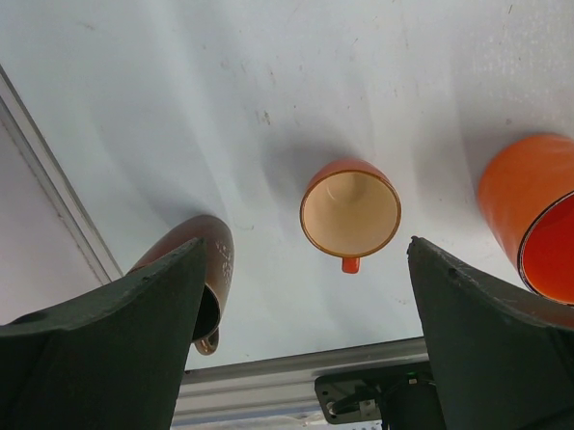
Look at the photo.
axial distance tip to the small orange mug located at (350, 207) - 10 centimetres
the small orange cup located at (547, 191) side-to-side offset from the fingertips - right: 13 centimetres
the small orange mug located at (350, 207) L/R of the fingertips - right
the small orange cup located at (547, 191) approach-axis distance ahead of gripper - 5 centimetres
